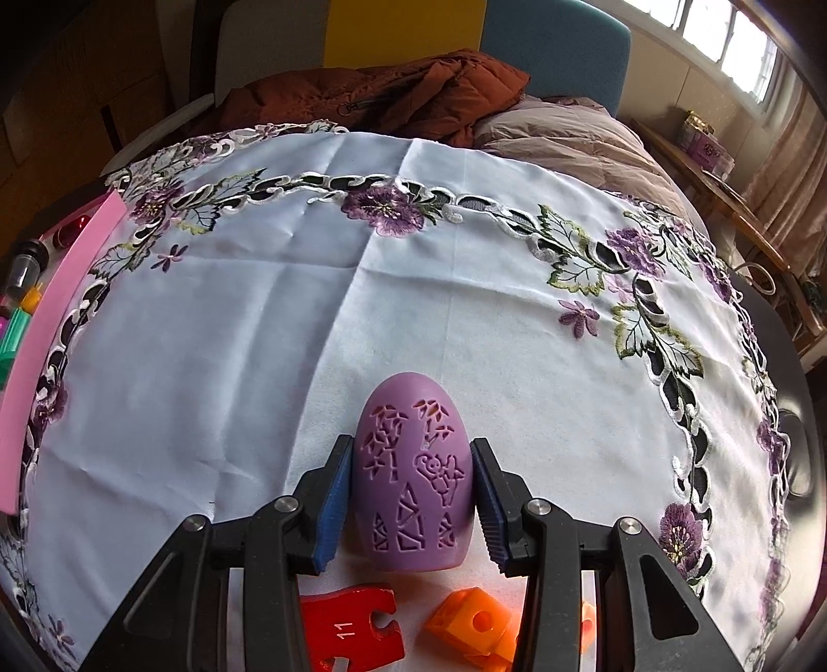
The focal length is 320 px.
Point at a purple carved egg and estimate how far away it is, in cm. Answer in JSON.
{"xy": [412, 484], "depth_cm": 9.2}
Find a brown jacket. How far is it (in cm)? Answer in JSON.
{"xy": [432, 98], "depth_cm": 37.5}
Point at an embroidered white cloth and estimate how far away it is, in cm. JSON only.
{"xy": [277, 269], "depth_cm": 16.2}
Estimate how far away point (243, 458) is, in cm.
11.3
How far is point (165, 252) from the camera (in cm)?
16.1
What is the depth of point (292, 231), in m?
0.18
